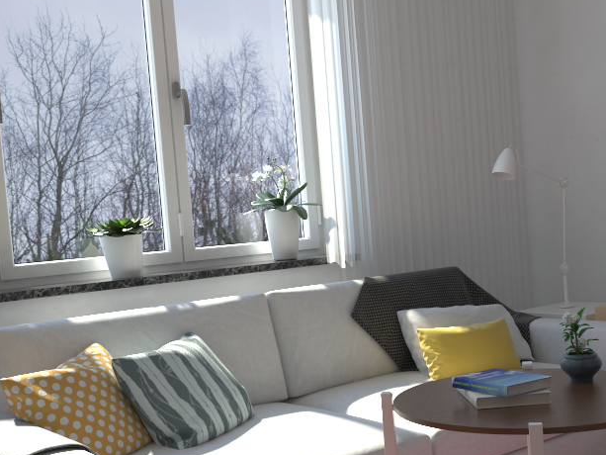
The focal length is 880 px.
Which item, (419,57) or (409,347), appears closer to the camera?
(409,347)

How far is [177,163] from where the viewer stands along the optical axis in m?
3.68

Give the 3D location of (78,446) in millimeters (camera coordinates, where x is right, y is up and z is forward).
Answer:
(-536, -524, 2088)

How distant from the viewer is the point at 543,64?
453cm

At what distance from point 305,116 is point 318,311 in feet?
3.64

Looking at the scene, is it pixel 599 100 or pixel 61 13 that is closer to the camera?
pixel 61 13

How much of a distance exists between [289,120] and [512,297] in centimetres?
147

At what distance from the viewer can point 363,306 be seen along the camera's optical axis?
3464mm

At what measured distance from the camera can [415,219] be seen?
4.10 meters

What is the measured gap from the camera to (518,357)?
10.9ft

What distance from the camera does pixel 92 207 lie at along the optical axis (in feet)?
11.5

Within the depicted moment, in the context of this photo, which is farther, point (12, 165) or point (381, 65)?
point (381, 65)

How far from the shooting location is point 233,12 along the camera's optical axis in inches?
154

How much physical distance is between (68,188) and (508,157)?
6.05 feet

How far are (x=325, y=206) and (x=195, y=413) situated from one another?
1421 millimetres

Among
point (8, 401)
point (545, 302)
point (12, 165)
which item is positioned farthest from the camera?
point (545, 302)

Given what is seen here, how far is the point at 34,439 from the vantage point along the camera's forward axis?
2133 mm

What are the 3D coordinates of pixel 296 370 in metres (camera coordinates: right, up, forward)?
(-0.03, -0.53, 3.25)

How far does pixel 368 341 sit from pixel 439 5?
5.70 ft

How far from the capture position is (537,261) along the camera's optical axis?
4.62m

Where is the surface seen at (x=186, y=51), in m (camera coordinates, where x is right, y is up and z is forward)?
(-0.49, 0.74, 3.77)

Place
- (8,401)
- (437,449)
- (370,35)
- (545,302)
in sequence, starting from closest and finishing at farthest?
(8,401)
(437,449)
(370,35)
(545,302)

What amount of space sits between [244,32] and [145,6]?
488 millimetres
